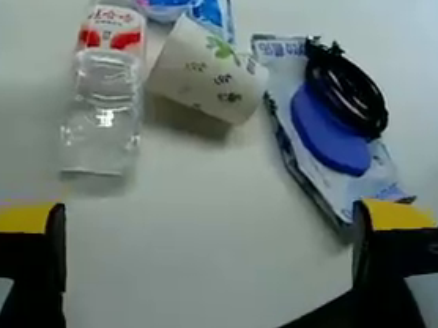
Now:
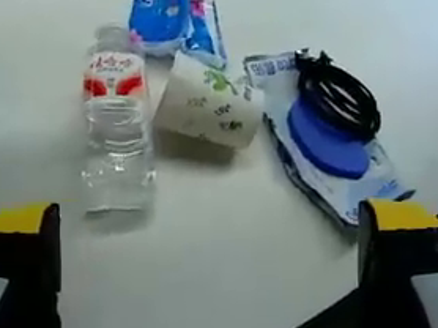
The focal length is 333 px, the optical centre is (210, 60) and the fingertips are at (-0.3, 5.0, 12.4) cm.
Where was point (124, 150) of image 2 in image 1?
[109, 106]
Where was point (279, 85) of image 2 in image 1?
[286, 68]
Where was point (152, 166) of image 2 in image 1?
[138, 130]
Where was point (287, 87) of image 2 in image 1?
[294, 71]
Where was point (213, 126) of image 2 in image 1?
[210, 96]
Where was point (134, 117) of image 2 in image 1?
[126, 75]
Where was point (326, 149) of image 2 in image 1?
[328, 141]
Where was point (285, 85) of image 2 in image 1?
[292, 69]
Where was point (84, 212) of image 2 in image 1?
[58, 171]
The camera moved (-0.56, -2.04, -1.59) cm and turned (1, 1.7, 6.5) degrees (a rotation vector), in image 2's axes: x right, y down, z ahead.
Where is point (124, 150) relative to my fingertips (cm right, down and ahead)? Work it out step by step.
Match in image 1: (109, 106)
Lens distortion: too large to triangulate
Estimated depth ≈ 22.7 cm
Right of the camera ≈ -6.2 cm
Down from the camera ≈ 6.5 cm
Offset = (right, down, depth) - fingertips = (-6.2, 6.5, 22.7) - (-0.3, 5.0, 12.4) = (-5.9, 1.5, 10.3) cm
Between the fingers? no
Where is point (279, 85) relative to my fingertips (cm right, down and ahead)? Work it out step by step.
Match in image 1: (286, 68)
Lens distortion: small
With the camera's turn undone = (286, 68) rotated by (-1, -1.7, -6.5) degrees = (276, 66)
Disparity in y = 66 - 85 = -19 px
Pixels from centre = 66 - 60 = 6 px
Depth = (focal length × move down - pixels from centre × move ahead) / disparity = (333 × (-2.04) - 6 × (-1.59)) / (-19) = (-679.32 - (-9.54)) / (-19) = -669.78 / (-19) = 35.3 cm
Right of the camera ≈ 7.5 cm
Down from the camera ≈ 2.8 cm
Offset = (right, down, depth) - fingertips = (7.5, 2.8, 35.3) - (-0.3, 5.0, 12.4) = (7.8, -2.2, 22.9) cm
Between the fingers? no
